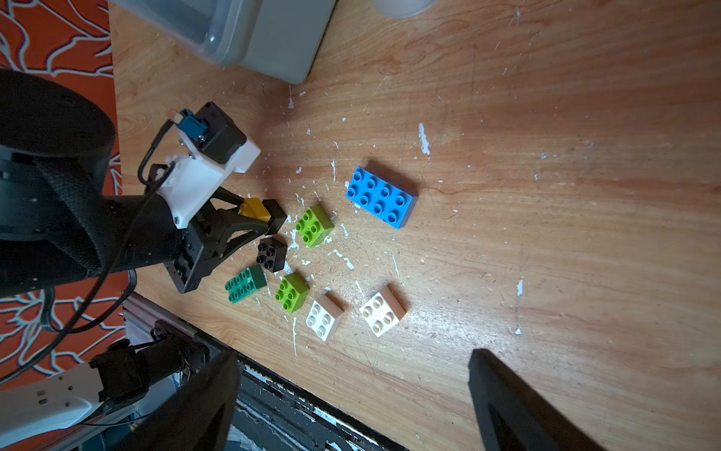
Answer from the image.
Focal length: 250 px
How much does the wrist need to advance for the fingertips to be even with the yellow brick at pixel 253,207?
Approximately 22.3 cm
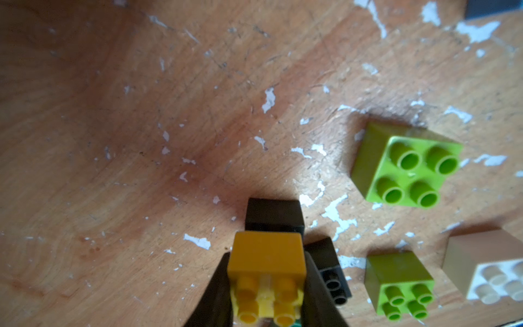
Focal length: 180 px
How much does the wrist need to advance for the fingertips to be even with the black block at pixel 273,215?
Approximately 1.2 cm
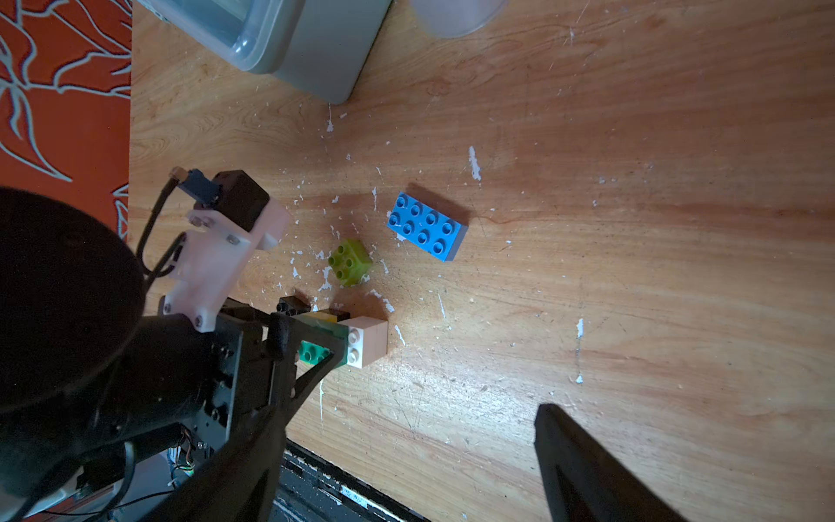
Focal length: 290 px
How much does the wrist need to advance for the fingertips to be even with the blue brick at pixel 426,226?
Approximately 16.3 cm
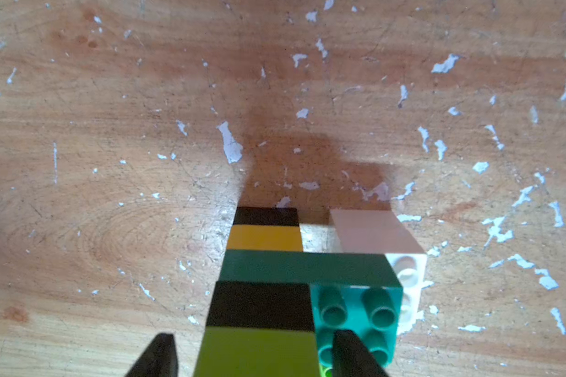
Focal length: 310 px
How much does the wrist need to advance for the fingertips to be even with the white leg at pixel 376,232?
Approximately 5.1 cm
